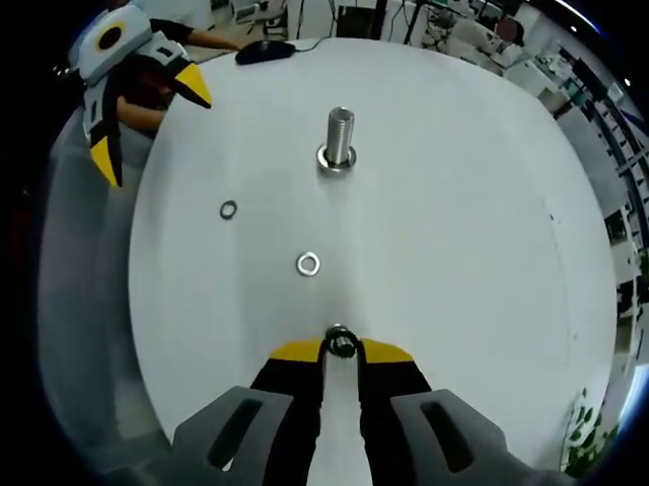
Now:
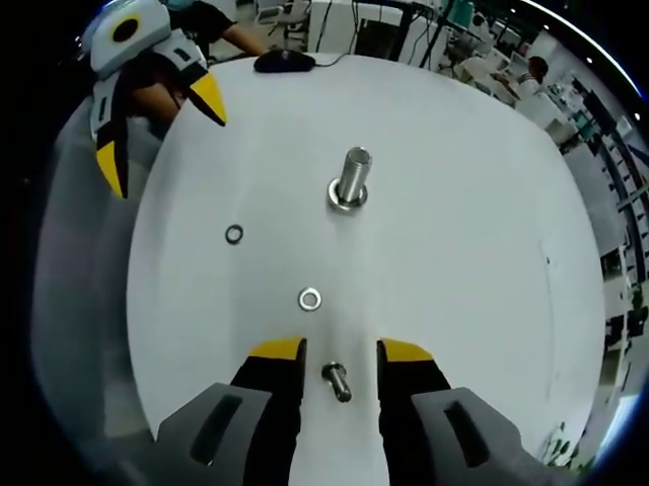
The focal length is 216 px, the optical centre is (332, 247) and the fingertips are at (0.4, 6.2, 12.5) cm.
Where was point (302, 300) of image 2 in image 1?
[300, 266]
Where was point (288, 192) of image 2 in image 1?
[278, 165]
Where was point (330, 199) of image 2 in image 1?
[320, 164]
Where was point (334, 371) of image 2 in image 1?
[339, 337]
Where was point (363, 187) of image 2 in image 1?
[351, 148]
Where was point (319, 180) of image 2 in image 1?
[308, 151]
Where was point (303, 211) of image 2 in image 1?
[294, 179]
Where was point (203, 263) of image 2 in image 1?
[200, 243]
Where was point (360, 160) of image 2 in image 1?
[343, 117]
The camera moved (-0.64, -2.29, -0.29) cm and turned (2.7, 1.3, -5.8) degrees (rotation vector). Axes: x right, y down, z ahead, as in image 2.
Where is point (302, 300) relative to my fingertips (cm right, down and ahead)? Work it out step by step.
Match in image 1: (300, 266)
Lens distortion: small
With the camera's turn undone = (300, 266) rotated by (-2.7, -1.3, 5.8) degrees = (293, 273)
Shift in y = 273 - 300 = -27 px
Pixels from centre = 273 - 247 = 26 px
Depth = (focal length · move down - pixels from centre · move ahead) / shift = (216 · (-2.29) - 26 · (-0.29)) / (-27) = (-494.64 - (-7.54)) / (-27) = -487.1 / (-27) = 18.0 cm
Right of the camera ≈ -2.6 cm
Down from the camera ≈ 4.6 cm
From the fingertips = (right, down, depth) - fingertips = (-2.6, 4.6, 18.0) - (0.4, 6.2, 12.5) = (-3.0, -1.6, 5.5) cm
Between the fingers? no
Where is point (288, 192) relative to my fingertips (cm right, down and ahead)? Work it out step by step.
Match in image 1: (278, 165)
Lens distortion: too large to triangulate
Depth ≈ 19.9 cm
Right of the camera ≈ -4.2 cm
Down from the camera ≈ -5.2 cm
From the fingertips = (right, down, depth) - fingertips = (-4.2, -5.2, 19.9) - (0.4, 6.2, 12.5) = (-4.6, -11.4, 7.4) cm
Between the fingers? no
